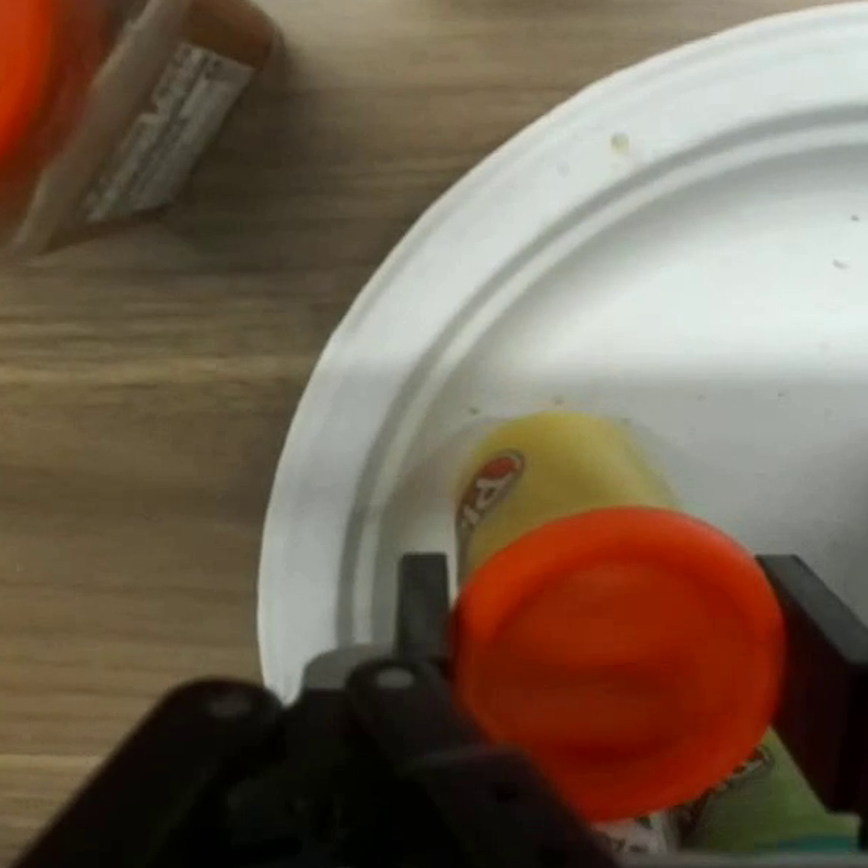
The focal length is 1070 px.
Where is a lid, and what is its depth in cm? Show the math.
Position in the image: (620, 636)
Opposite edges: (508, 547), (747, 755)
Size in pixels = √((747 - 508)² + (755 - 547)²) = 317 px
Actual size ≈ 4.5 cm
Depth = focal length · actual size / size in pixels = 1070 · 4.5 / 317 = 15.2 cm
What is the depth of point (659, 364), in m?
0.20
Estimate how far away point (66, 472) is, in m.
0.21
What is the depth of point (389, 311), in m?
0.18
